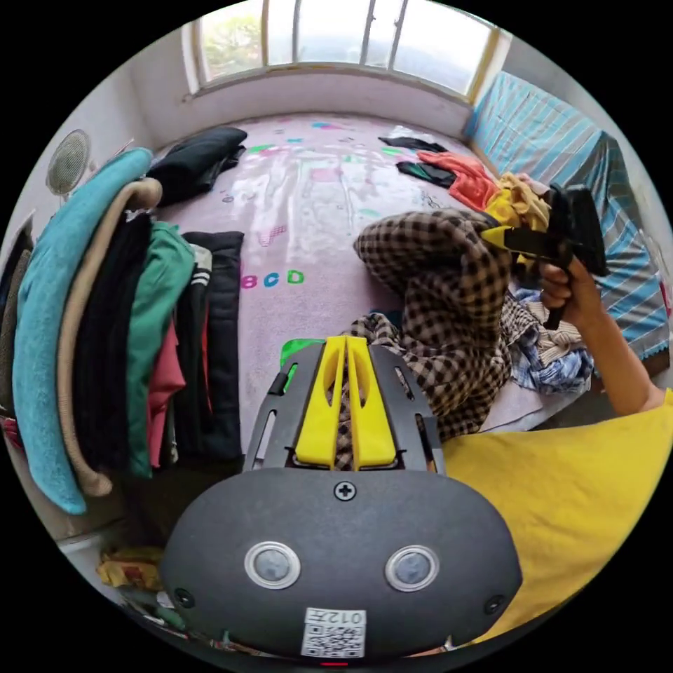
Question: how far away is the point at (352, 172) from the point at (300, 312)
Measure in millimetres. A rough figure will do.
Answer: 652 millimeters

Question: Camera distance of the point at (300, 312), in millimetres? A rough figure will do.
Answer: 419 millimeters

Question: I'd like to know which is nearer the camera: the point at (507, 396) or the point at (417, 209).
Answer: The point at (507, 396)

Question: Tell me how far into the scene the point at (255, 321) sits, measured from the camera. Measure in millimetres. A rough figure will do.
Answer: 405 millimeters

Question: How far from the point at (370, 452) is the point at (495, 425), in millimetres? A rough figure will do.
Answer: 533 millimeters

